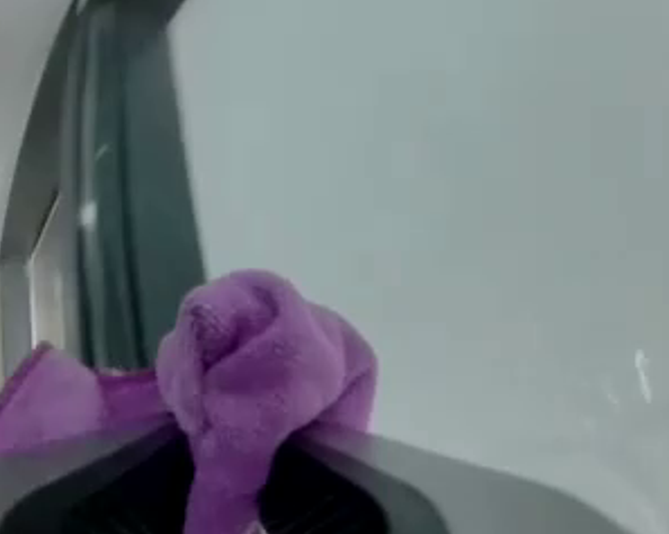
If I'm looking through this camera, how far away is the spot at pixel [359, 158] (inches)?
It's 7.0 in away.
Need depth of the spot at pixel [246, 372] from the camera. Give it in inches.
The camera is 3.3 in from the spot at pixel [246, 372].
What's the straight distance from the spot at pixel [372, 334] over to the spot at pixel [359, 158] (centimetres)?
roughly 9.0 cm
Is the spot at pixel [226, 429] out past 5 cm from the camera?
yep
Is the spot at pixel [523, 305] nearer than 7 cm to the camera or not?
nope
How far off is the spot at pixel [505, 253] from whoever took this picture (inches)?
It's about 5.6 in away.
